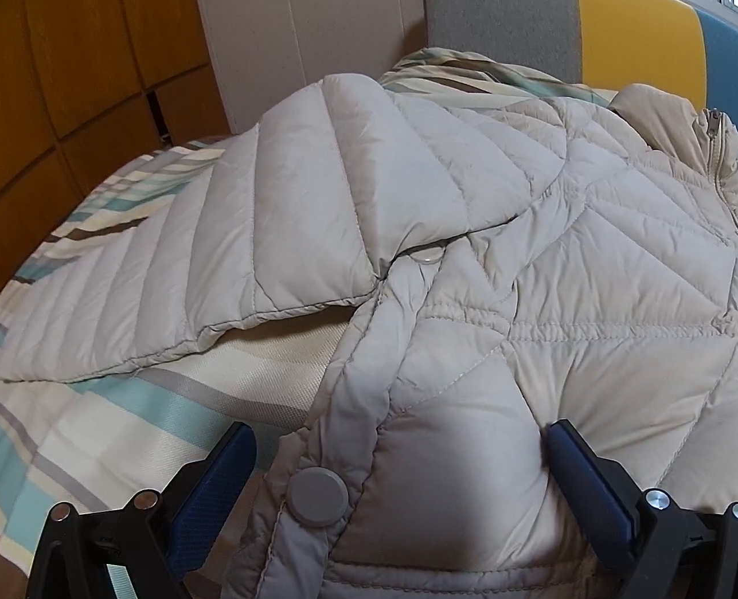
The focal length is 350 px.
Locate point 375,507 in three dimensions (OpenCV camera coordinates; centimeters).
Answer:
(0.1, 5.0, 7.5)

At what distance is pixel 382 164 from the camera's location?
141mm

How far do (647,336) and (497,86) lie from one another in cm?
61.6

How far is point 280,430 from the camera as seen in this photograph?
0.393 feet

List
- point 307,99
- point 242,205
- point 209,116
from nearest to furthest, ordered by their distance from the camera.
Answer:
point 242,205
point 307,99
point 209,116

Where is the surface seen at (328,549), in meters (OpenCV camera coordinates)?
(-0.011, 0.060, 0.070)

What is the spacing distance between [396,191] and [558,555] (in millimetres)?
133

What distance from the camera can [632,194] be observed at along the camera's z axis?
0.157 m

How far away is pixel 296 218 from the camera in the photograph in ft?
0.454

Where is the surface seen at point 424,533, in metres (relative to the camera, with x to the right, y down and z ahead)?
(0.012, 0.054, 0.069)

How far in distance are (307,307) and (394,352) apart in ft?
0.144

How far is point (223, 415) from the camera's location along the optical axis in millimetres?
128

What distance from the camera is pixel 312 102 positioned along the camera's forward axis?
17.8 cm

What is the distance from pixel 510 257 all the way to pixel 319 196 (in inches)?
3.09

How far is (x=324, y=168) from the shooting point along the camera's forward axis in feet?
0.485

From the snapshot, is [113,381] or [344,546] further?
[113,381]

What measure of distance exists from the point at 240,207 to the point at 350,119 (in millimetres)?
67

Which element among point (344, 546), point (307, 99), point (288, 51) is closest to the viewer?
point (344, 546)

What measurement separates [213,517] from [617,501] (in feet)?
0.324

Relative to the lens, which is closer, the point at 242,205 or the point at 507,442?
the point at 507,442

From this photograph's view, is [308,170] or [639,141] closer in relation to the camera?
[308,170]

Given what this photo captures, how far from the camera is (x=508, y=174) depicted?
15.5cm

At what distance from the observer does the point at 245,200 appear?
0.159 metres
